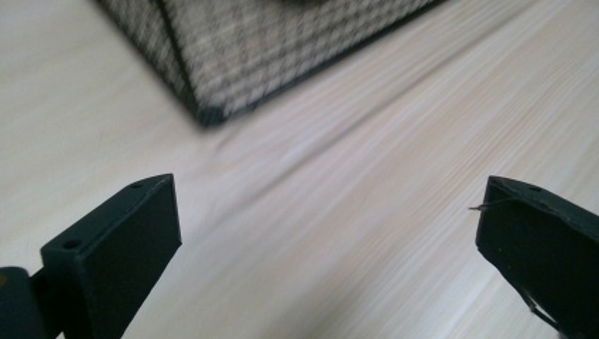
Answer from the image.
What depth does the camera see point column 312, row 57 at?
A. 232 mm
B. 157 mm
A
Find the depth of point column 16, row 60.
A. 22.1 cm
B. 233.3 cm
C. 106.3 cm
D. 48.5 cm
A
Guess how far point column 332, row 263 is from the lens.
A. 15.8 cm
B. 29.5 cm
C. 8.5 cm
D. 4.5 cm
A
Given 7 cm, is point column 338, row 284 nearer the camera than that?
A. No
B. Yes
A
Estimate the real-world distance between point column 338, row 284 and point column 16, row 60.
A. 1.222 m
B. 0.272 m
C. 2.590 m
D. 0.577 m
B
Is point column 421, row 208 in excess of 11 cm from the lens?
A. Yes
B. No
A
